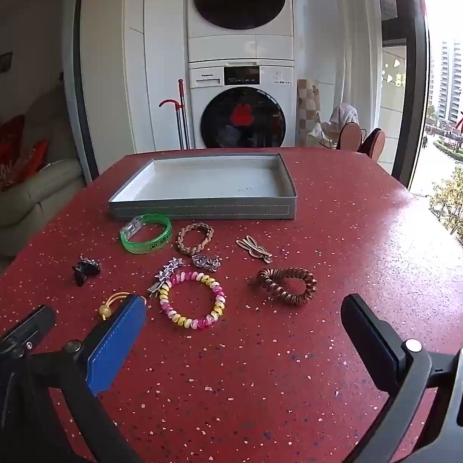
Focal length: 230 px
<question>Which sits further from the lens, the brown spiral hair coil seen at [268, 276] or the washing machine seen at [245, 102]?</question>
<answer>the washing machine</answer>
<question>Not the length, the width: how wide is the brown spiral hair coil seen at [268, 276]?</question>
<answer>Best guess: 5 cm.</answer>
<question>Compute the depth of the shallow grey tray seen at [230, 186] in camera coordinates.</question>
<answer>Maybe 41 cm.</answer>
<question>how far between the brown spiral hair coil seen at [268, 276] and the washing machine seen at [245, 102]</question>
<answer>It's about 120 cm.</answer>
